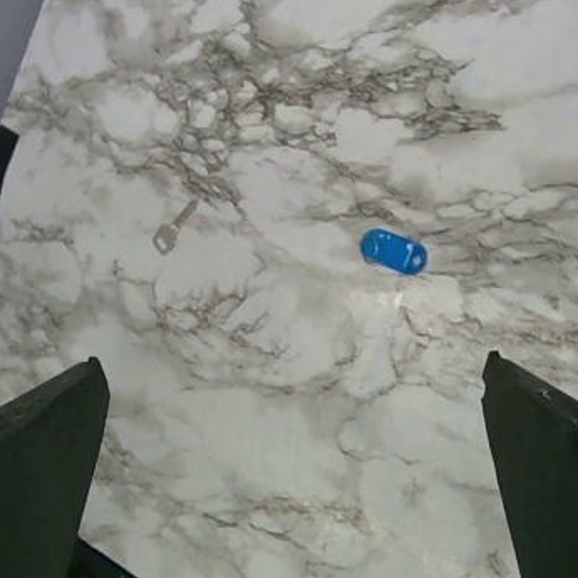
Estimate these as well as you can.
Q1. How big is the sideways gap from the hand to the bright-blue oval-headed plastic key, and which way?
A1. 51 millimeters to the right

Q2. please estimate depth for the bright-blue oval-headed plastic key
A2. Approx. 437 millimeters

